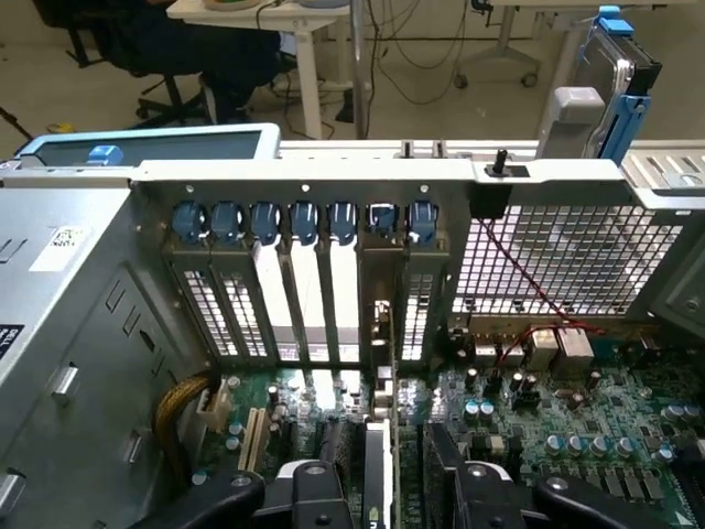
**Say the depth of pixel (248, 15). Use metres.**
Its depth is about 1.347 metres.

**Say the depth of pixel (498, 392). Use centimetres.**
Pixel (498, 392) sits about 28.1 centimetres away.

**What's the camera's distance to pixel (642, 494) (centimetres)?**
It's about 23.0 centimetres away.

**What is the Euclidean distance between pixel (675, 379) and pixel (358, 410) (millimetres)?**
Just about 212 millimetres.

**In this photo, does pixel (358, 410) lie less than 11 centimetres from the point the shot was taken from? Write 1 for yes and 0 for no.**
0

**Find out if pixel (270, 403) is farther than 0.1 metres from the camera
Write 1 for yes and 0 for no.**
1

